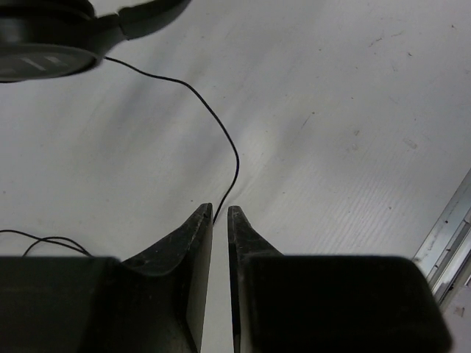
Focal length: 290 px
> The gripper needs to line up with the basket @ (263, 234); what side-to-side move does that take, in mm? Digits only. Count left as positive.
No basket in view.
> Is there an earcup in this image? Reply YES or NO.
YES.
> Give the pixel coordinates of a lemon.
No lemon in view.
